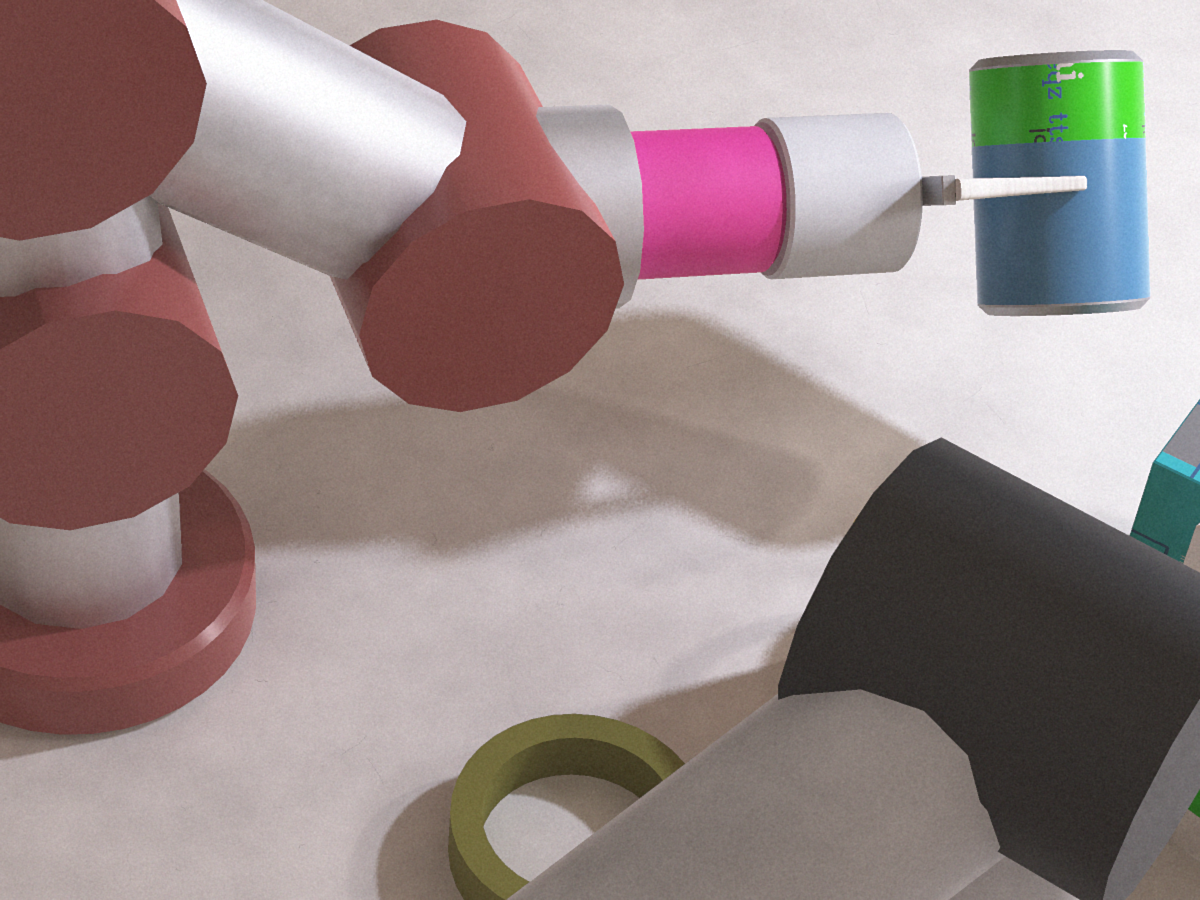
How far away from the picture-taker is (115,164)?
0.88m

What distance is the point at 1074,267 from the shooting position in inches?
43.58

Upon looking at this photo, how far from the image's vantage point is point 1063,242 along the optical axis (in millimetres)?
1106

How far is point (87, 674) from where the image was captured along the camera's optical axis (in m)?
1.05

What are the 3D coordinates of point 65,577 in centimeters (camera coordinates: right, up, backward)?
(-21.1, -5.0, -104.1)

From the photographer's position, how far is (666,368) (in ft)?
4.09

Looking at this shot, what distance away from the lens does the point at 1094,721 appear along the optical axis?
0.56 meters

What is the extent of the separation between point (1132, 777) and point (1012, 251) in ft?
1.93

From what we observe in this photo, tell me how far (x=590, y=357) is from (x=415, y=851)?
0.980 ft

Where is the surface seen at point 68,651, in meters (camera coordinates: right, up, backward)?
(-0.212, -0.081, -1.054)

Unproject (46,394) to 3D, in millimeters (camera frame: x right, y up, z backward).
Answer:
(-198, 20, -944)

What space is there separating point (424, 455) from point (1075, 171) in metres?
0.32

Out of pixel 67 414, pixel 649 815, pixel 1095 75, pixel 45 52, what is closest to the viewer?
pixel 649 815

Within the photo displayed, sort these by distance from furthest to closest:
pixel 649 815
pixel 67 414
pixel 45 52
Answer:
pixel 67 414
pixel 45 52
pixel 649 815

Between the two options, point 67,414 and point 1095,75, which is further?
point 1095,75

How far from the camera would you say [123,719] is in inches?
41.86

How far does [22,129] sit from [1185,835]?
1.763 ft

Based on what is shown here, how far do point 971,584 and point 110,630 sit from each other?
56.7cm

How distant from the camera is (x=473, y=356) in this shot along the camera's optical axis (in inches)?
41.13

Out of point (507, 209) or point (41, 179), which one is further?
point (507, 209)

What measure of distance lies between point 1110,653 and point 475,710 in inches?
22.11

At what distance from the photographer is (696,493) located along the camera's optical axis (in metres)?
1.19

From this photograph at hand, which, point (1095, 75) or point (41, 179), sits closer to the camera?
point (41, 179)
